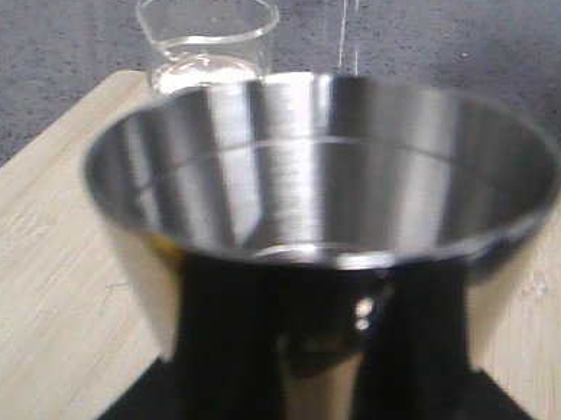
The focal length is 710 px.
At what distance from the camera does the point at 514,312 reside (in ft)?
0.726

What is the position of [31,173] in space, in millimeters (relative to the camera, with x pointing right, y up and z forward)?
(-91, 14, 266)

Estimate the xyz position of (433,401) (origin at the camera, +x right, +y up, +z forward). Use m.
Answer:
(0.014, -0.018, 0.068)

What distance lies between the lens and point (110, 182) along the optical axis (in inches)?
3.04

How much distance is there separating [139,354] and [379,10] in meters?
0.320

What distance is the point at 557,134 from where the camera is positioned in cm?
34.1

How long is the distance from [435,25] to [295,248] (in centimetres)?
36.9

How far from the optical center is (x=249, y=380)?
0.063m

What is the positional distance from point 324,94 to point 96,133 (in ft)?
0.686

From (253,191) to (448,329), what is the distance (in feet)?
0.147

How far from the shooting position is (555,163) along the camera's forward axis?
0.254ft

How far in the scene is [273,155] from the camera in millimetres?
99

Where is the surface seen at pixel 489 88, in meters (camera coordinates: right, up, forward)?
(0.112, 0.065, 0.375)

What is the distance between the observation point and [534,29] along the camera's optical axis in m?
0.443

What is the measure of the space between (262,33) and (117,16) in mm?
217

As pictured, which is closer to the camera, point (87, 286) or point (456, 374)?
point (456, 374)

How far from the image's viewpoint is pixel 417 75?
383 mm

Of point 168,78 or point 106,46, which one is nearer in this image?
point 168,78

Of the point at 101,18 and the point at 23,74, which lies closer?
the point at 23,74

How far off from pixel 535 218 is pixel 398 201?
0.108 ft

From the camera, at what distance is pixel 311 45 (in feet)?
1.337

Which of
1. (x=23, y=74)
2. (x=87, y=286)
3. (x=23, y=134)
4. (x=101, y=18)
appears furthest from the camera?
(x=101, y=18)

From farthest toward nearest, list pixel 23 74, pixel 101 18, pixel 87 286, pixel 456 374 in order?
pixel 101 18 → pixel 23 74 → pixel 87 286 → pixel 456 374
